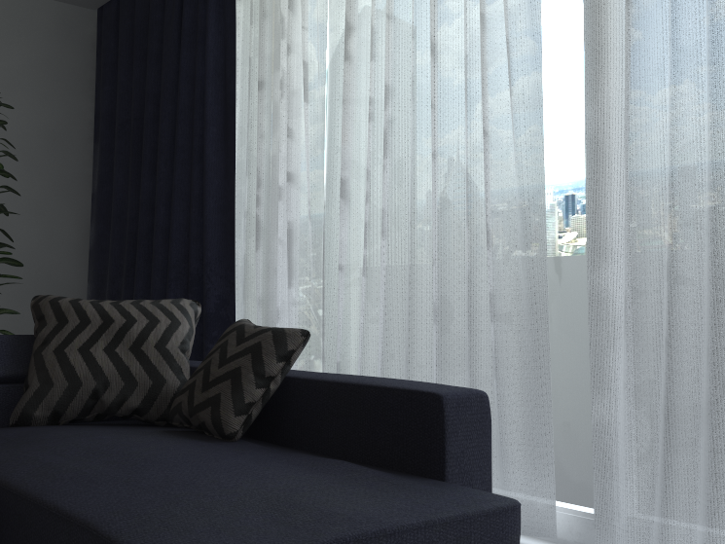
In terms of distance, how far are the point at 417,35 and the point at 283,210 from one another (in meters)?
1.01

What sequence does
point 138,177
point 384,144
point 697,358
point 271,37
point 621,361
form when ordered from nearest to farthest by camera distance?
point 697,358 < point 621,361 < point 384,144 < point 271,37 < point 138,177

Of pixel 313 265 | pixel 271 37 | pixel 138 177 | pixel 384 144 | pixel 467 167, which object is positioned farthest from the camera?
pixel 138 177

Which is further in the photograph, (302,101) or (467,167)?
(302,101)

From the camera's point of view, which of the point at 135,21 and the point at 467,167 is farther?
the point at 135,21

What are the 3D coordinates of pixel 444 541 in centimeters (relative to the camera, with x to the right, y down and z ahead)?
(16, 51, 169)

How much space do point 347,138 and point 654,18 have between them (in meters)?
1.32

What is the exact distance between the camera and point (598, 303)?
8.07 ft

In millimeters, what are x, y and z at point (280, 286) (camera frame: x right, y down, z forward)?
(-353, 62, 3708)

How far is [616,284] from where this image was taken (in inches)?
96.3

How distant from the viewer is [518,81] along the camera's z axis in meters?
2.76

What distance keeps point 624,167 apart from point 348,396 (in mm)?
1008

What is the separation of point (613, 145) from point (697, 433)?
0.81 meters

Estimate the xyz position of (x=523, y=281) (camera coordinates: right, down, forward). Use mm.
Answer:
(508, 29, 2748)

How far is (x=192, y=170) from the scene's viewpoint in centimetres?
419

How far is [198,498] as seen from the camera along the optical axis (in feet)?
5.62

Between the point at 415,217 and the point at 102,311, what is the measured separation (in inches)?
44.9

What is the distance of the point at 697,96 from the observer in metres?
2.29

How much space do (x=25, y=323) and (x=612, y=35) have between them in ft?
12.2

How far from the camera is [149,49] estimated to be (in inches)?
180

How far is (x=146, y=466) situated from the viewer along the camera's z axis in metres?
1.98

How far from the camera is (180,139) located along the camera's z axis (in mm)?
4270
